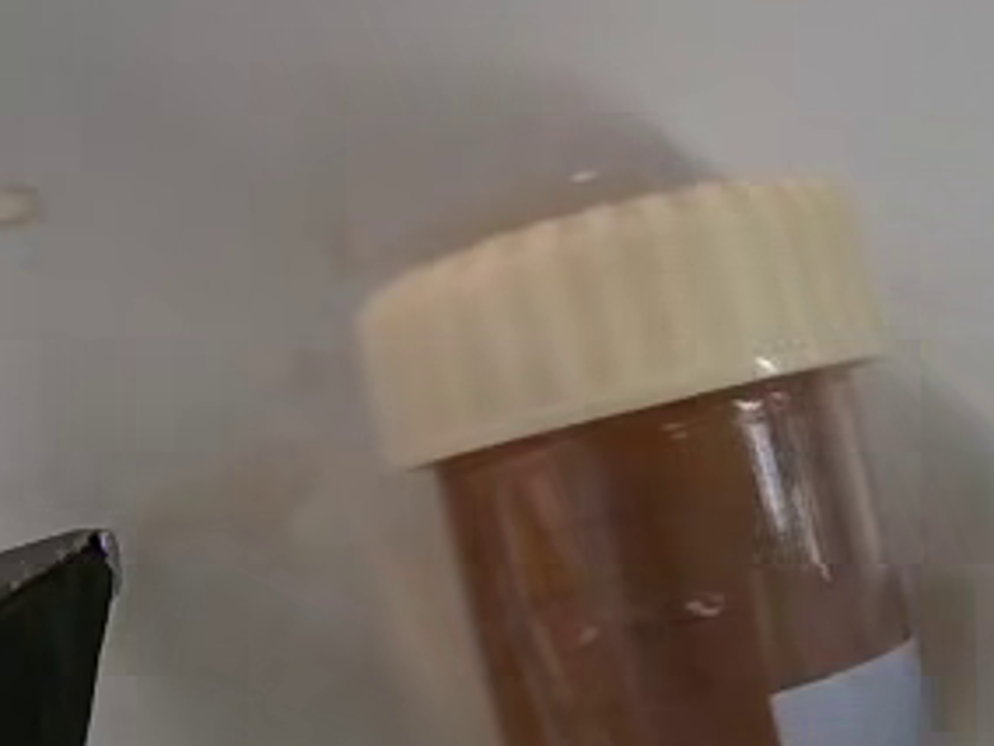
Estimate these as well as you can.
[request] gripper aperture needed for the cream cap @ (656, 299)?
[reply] Around 1.3 cm across.
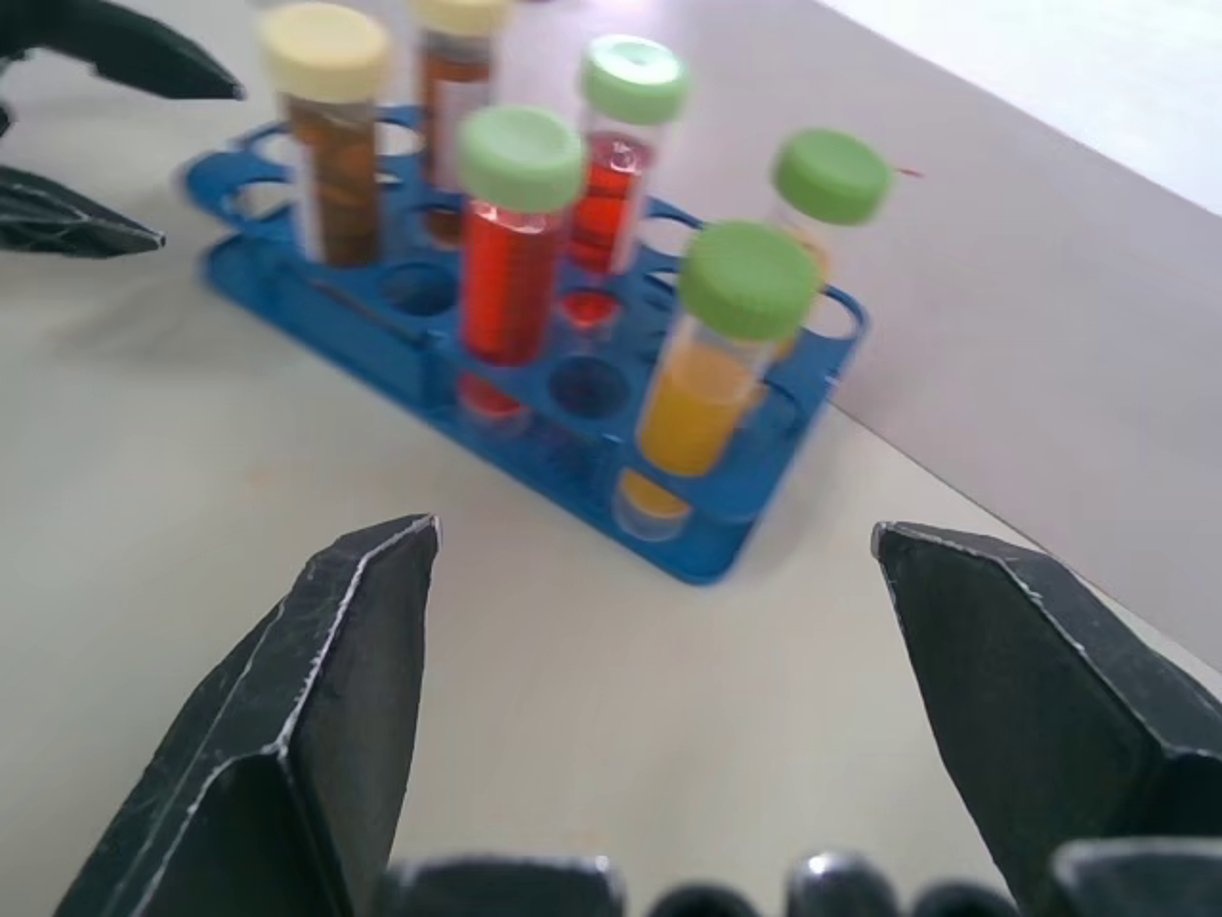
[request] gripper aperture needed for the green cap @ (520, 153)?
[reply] Around 3.3 cm across.
